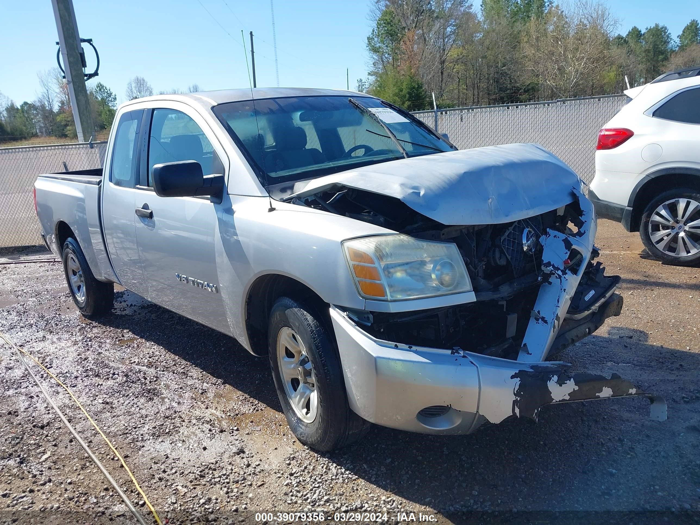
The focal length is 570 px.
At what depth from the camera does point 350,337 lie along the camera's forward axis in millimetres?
2594

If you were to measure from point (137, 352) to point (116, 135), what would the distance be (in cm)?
188

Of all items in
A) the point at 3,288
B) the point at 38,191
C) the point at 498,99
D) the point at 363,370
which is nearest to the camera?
the point at 363,370

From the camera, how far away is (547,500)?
264cm

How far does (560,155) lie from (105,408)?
10.5 m

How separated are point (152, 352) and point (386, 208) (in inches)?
115

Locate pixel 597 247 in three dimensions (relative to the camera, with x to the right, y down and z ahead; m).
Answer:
(3.19, -0.20, 7.34)

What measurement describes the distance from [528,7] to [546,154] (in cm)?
6912

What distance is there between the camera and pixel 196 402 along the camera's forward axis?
12.9 feet

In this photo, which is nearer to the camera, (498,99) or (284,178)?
(284,178)

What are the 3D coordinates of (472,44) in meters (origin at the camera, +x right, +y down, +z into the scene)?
(10.39, -18.49, 48.25)

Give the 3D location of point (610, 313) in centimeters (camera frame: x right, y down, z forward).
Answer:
(154, 30, 337)

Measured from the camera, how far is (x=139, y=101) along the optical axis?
184 inches

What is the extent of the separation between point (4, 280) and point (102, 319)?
3272mm

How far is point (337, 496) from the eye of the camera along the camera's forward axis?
279 cm

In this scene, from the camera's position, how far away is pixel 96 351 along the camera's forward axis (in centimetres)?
504

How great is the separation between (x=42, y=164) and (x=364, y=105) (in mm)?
8099

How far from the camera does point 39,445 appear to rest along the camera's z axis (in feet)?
11.4

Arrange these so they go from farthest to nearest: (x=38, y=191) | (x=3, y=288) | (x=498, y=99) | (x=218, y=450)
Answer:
(x=498, y=99) > (x=3, y=288) > (x=38, y=191) > (x=218, y=450)

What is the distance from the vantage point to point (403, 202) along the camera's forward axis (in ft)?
8.86

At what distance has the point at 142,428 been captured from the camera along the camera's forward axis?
3.60 m

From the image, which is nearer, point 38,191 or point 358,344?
point 358,344

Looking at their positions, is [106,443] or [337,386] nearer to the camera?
[337,386]
